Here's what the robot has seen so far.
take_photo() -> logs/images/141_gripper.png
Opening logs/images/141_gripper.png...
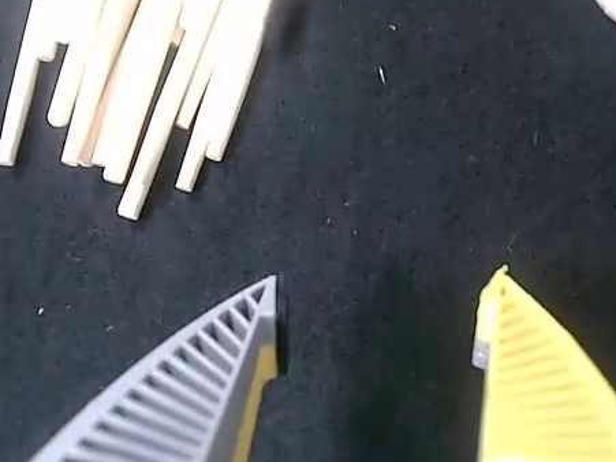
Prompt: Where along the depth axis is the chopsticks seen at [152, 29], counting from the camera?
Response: 0.180 m

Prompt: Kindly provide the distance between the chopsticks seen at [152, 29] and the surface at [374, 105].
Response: 0.070 m

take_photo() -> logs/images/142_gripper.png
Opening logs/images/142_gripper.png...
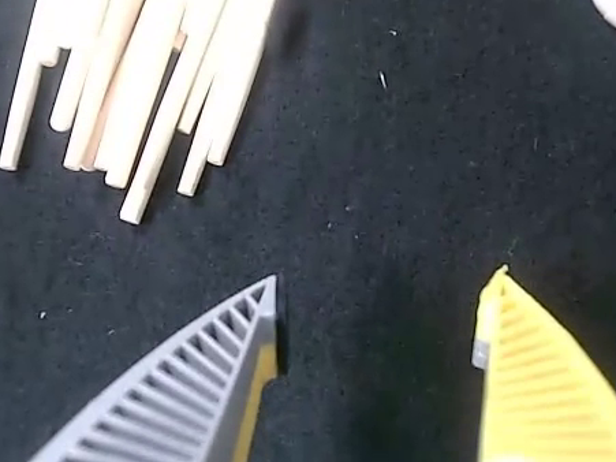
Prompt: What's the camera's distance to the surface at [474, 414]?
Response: 0.147 m

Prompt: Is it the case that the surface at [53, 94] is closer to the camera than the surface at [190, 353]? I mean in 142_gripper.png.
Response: no

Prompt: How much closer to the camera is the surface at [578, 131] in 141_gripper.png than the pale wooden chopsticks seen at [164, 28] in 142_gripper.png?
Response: 0.025 m

